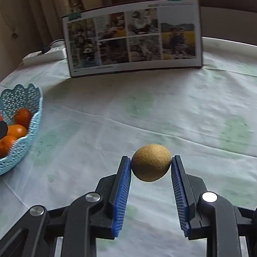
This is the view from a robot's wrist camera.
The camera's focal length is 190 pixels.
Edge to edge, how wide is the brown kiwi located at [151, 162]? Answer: Roughly 2.5 centimeters.
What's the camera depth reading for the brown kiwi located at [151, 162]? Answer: Roughly 11.4 centimeters.
